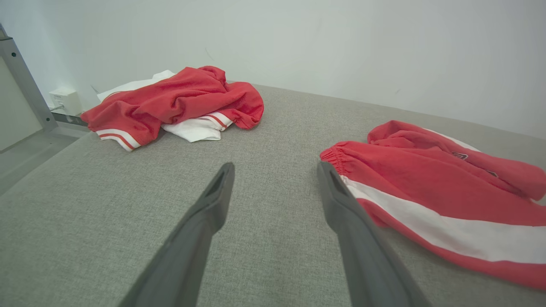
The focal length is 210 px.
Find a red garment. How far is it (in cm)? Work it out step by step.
Location: (194, 94)
Edges: (85, 121), (257, 91)
Size in pixels = √((257 − 85)² + (121 − 91)²) = 175 px
Actual size ≈ 23.8 cm
Distance from the camera = focal length × actual size ÷ size in pixels = 210 × 23.8 ÷ 175 = 28.6 cm
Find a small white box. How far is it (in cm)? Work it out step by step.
Location: (63, 96)
Edges: (54, 104), (78, 100)
Size in pixels = √((78 − 54)² + (104 − 100)²) = 24 px
Actual size ≈ 9.3 cm
Distance from the camera = focal length × actual size ÷ size in pixels = 210 × 9.3 ÷ 24 = 81.4 cm
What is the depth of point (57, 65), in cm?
72.6
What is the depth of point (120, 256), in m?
0.173
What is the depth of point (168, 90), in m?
0.279
